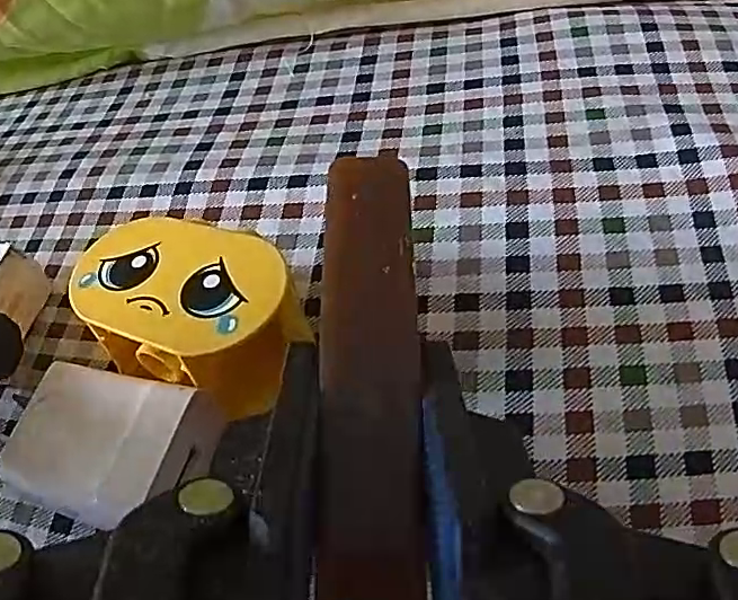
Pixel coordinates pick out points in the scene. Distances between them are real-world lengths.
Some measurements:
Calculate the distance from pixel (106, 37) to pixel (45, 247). 0.100m
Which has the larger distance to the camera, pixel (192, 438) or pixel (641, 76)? pixel (641, 76)
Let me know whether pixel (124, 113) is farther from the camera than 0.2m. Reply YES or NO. YES
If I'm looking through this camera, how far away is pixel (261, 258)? 0.164m
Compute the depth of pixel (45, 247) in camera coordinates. 0.230m
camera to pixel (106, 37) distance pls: 0.266m
